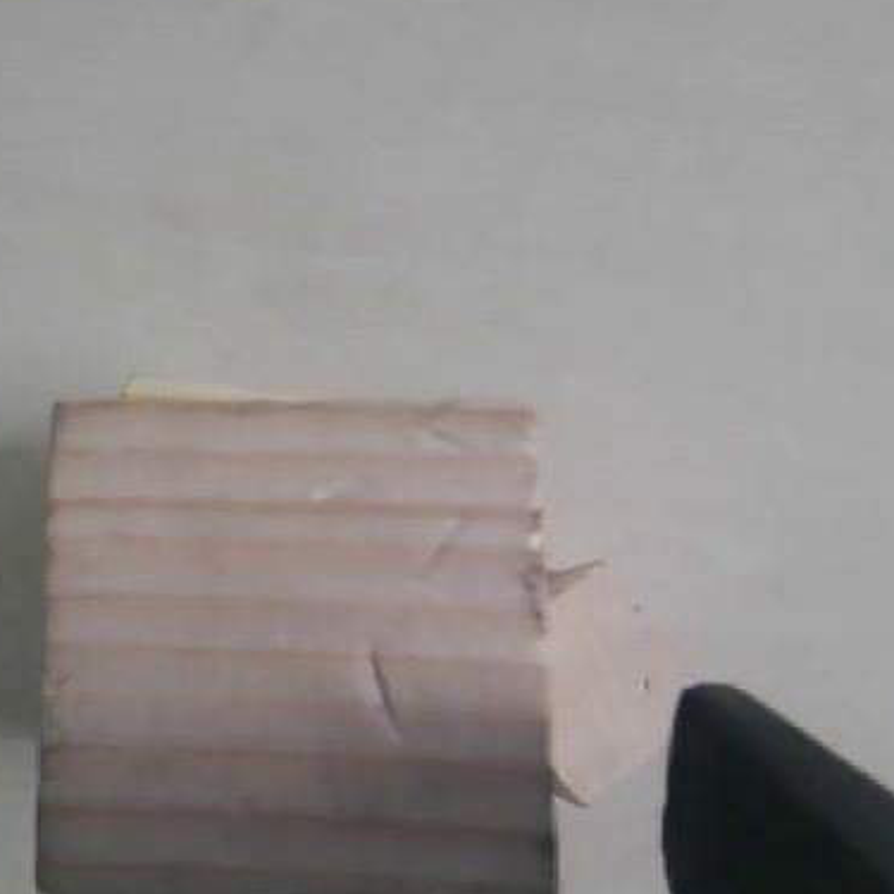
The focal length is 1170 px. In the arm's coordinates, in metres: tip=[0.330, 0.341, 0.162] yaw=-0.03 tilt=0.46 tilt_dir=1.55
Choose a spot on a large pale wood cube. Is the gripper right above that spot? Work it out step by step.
Large pale wood cube: pixel (294, 694)
Going straight down, the gripper lands at: (319, 782)
Gap right in the picture ≈ -0.003 m
Gap up in the picture ≈ 0.011 m
Picture right, in the arm's axes = (cos(yaw), sin(yaw)) = (cos(-0.03), sin(-0.03)) = (1.000, -0.030)
Picture up, in the arm's axes = (-sin(yaw), cos(yaw)) = (0.030, 1.000)
Move = gap right × picture right + gap up × picture up = -0.003 × (1.000, -0.030) + 0.011 × (0.030, 1.000) = (-0.003, 0.011) m
Goal = tip + move = (0.330, 0.341) + (-0.003, 0.011) = (0.327, 0.352) m
Distance to move = √((-0.003)² + 0.011²) = 0.011 m
Lined up (within 0.02 m)? 0.011 < 0.02, so yes
